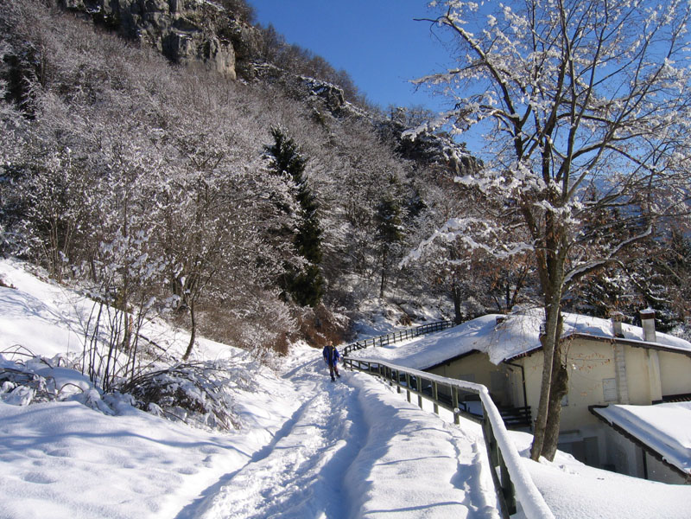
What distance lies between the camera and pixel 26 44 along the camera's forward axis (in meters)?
33.5

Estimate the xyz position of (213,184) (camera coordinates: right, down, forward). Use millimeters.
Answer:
(-5262, -2984, 16031)

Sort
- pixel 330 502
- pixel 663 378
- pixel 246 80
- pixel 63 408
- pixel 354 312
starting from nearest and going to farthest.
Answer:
pixel 330 502 → pixel 63 408 → pixel 663 378 → pixel 354 312 → pixel 246 80

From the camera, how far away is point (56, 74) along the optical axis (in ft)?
108

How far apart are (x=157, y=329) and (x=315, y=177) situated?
885 inches

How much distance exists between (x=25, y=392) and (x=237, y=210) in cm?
1279

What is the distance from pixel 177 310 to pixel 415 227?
116 feet

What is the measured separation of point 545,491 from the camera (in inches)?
136

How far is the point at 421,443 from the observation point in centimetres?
539

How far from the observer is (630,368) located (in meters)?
19.8

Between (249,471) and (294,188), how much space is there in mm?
20730

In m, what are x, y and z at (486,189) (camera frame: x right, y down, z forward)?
(2.42, -1.19, 6.88)

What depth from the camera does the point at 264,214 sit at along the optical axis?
892 inches

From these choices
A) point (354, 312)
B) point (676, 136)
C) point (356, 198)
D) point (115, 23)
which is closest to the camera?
point (676, 136)

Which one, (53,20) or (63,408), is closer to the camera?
(63,408)

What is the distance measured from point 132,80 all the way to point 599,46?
3770cm

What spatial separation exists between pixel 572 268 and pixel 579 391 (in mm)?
14903

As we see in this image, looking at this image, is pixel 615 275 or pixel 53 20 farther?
pixel 53 20

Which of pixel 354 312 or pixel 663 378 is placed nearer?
pixel 663 378

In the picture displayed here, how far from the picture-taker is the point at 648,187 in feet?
22.2

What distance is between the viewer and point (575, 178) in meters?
7.57

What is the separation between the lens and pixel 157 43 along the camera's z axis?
5656 cm

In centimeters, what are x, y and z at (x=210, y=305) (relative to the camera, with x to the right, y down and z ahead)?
(-634, 217, 1881)
